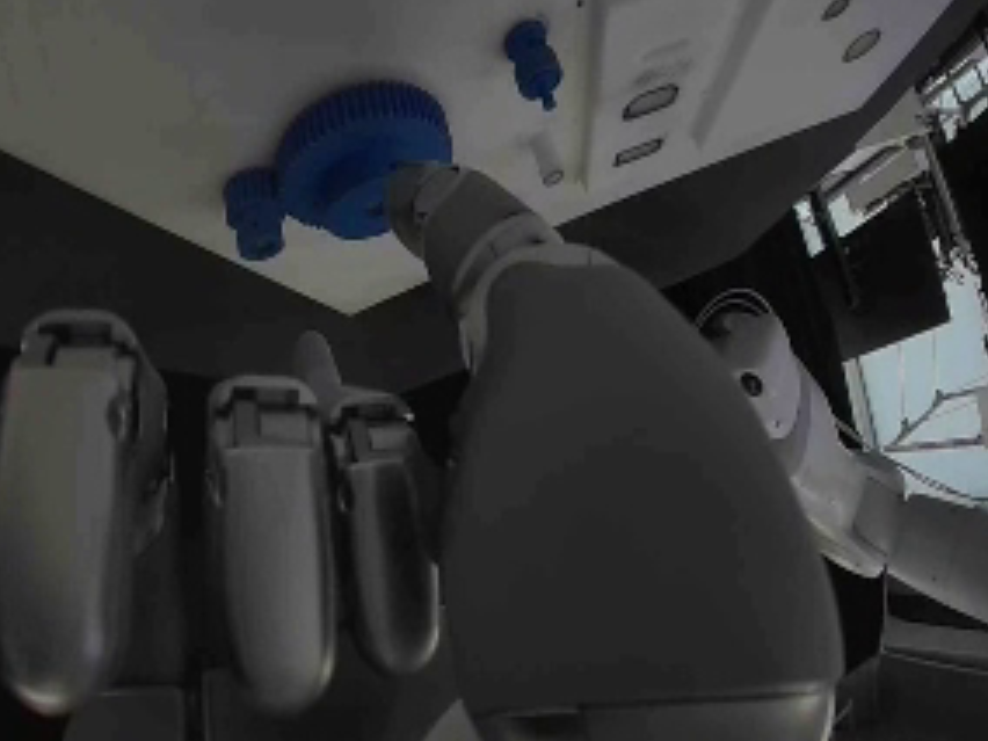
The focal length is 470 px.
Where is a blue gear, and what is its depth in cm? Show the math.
Pixel: (339, 158)
Edge pixels: (301, 219), (419, 87)
Size in pixels = √((419 − 301)² + (219 − 87)²) = 177 px
Actual size ≈ 5.2 cm
Distance from the camera = focal length × actual size / size in pixels = 470 × 5.2 / 177 = 13.8 cm
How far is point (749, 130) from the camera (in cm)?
22.2
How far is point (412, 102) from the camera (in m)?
0.133
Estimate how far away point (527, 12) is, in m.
0.121
